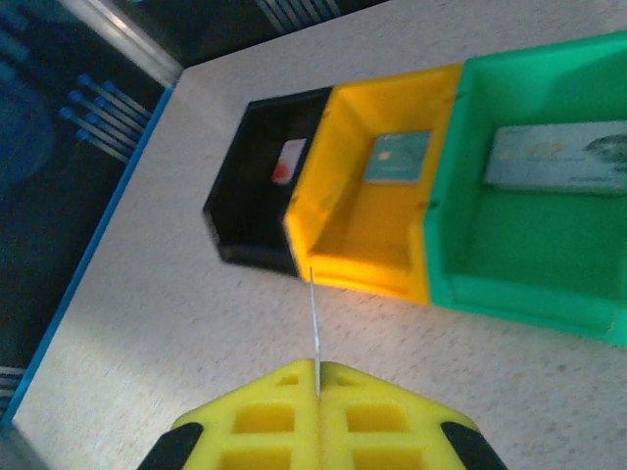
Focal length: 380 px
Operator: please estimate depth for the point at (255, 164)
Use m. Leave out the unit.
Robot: 0.435
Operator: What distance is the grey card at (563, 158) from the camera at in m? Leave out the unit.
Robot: 0.280
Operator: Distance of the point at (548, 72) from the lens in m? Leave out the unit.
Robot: 0.263
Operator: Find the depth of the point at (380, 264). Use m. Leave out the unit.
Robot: 0.295
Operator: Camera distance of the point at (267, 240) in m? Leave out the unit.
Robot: 0.431
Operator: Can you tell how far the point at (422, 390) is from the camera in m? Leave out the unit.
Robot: 0.287
